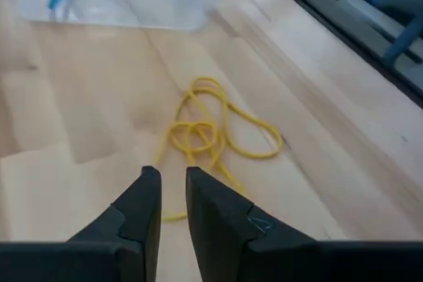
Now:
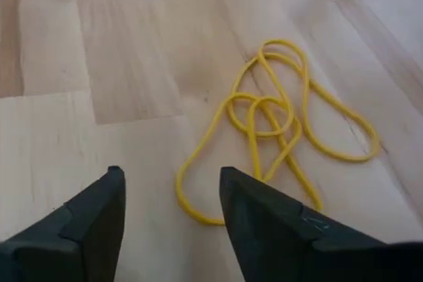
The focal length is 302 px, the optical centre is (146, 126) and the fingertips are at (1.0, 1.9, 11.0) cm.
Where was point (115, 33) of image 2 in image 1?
[80, 93]
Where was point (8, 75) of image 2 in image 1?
[5, 138]
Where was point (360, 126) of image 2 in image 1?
[267, 130]
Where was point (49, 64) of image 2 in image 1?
[34, 125]
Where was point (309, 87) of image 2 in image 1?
[227, 108]
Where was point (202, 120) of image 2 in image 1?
[153, 148]
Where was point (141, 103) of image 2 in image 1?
[107, 142]
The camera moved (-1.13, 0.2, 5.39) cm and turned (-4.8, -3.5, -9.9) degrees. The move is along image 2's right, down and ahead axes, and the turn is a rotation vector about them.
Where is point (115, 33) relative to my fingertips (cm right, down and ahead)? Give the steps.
Same point in image 1: (80, 93)
Lens distortion: small
With the camera's turn undone = (80, 93) rotated by (4.8, 3.5, 9.9) degrees = (107, 58)
Shift in y = 58 - 33 = 25 px
Pixels from centre = 58 - 126 = -68 px
Depth = (focal length · move down - pixels from centre · move ahead) / shift = (302 · 0.2 - (-68) · 5.39) / 25 = (60.4 - (-366.52)) / 25 = 426.92 / 25 = 17.1 cm
Right of the camera = (x - centre x) · depth / focal length = (115 - 146) · 17.1 / 302 = -1.8 cm
Down from the camera = (y - centre y) · depth / focal length = (33 - 126) · 17.1 / 302 = -5.3 cm
Offset = (right, down, depth) - fingertips = (-1.8, -5.3, 17.1) - (1.0, 1.9, 11.0) = (-2.8, -7.2, 6.1) cm
Between the fingers? no
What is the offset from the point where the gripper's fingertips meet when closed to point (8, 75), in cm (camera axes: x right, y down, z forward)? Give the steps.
Same point in image 1: (5, 138)
Lens distortion: small
With the camera's turn undone = (5, 138) rotated by (4.8, 3.5, 9.9) degrees = (29, 91)
Shift in x = 29 - 8 = 21 px
Pixels from centre = 29 - 146 = -117 px
Depth = (focal length · move right - pixels from centre · move ahead) / shift = (302 · (-1.13) - (-117) · 5.39) / 21 = (-341.26 - (-630.63)) / 21 = 289.37 / 21 = 13.8 cm
Right of the camera = (x - centre x) · depth / focal length = (8 - 146) · 13.8 / 302 = -6.3 cm
Down from the camera = (y - centre y) · depth / focal length = (75 - 126) · 13.8 / 302 = -2.3 cm
Offset = (right, down, depth) - fingertips = (-6.3, -2.3, 13.8) - (1.0, 1.9, 11.0) = (-7.3, -4.2, 2.8) cm
Between the fingers? no
